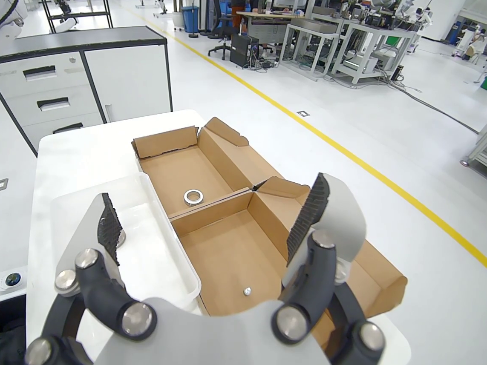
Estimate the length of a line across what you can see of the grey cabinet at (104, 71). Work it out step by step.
True size ≈ 77.3 cm
Opposite edges: (1, 103), (167, 52)
Size in pixels = √((167 - 1)² + (103 - 52)²) = 174 px
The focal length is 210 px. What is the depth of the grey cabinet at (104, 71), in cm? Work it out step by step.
Distance from the camera = focal length × true size / size in pixels = 210 × 77.3 / 174 = 93.3 cm
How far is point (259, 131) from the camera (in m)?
2.074
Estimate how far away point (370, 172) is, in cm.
172.3
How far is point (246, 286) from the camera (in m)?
0.405
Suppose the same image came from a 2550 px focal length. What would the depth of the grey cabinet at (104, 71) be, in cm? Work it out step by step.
Distance from the camera = focal length × true size / size in pixels = 2550 × 77.3 / 174 = 1132.8 cm
